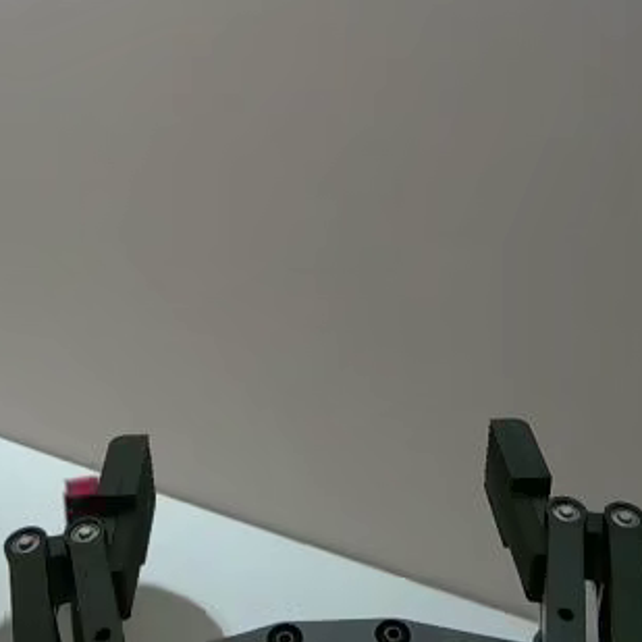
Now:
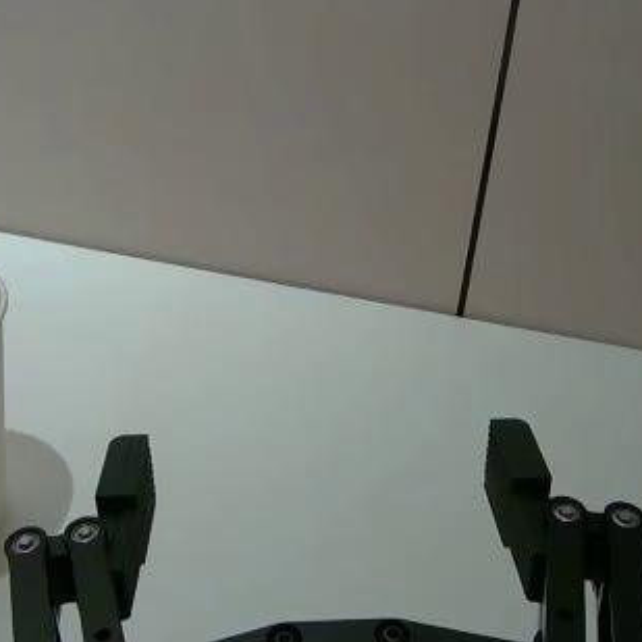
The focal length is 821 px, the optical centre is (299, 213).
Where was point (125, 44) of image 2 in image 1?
[359, 322]
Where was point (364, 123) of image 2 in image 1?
[632, 437]
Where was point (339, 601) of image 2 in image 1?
out of view
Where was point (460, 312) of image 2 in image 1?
out of view
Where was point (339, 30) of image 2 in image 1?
[608, 330]
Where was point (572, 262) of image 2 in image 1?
out of view
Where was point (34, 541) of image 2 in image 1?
on the gripper
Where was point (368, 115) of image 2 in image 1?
[638, 428]
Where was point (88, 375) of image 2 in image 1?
out of view
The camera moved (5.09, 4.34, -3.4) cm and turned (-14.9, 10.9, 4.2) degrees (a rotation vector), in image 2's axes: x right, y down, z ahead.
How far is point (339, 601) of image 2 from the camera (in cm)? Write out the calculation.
Same point in image 1: out of view, so can't triangulate
Depth ≈ 34.3 cm
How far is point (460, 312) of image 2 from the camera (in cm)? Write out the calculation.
Same point in image 1: out of view, so can't triangulate
Depth ≈ 52.6 cm
